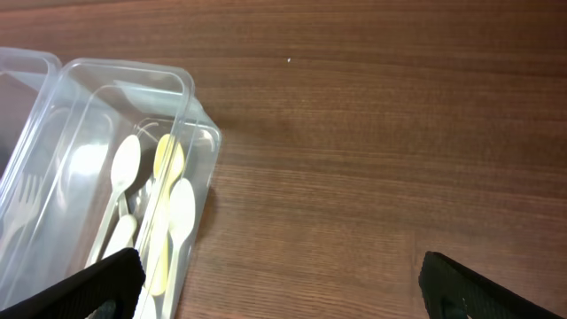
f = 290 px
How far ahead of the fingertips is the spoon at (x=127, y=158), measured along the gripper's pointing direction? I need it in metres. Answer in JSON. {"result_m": 0.20}
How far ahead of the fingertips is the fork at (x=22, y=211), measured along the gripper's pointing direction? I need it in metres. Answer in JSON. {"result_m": 0.13}
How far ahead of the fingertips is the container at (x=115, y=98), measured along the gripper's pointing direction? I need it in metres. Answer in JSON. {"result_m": 0.22}
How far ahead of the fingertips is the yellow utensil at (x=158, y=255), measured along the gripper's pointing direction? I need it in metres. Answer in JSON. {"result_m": 0.14}
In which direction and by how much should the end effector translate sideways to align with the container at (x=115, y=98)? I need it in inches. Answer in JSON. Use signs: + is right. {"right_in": -7}
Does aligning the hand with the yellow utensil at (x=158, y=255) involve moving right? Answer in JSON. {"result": false}
